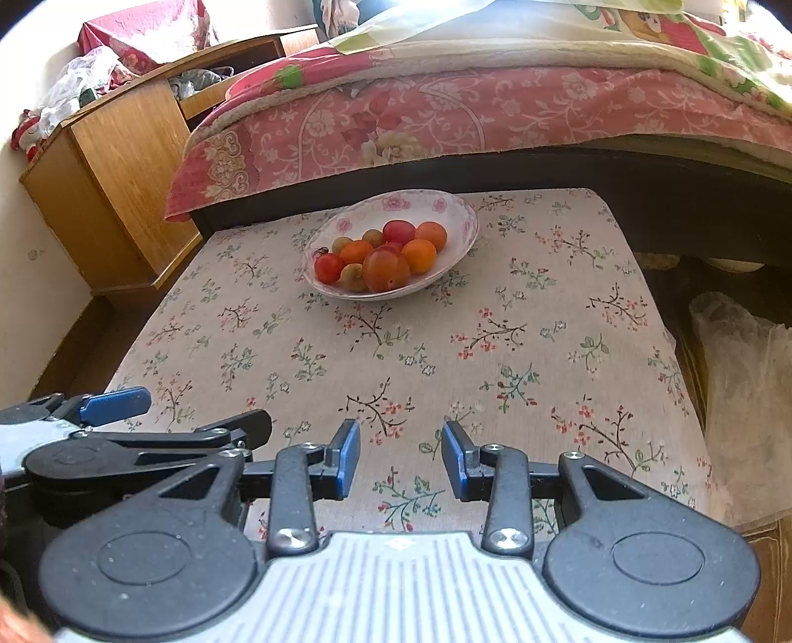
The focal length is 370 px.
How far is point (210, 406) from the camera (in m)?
0.308
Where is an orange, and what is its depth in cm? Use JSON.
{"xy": [353, 253], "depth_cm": 34.7}
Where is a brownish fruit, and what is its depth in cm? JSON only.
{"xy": [353, 282], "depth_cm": 33.0}
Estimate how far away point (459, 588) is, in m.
0.046
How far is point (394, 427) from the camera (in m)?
0.257
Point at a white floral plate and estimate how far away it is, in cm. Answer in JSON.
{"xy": [416, 206], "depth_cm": 40.5}
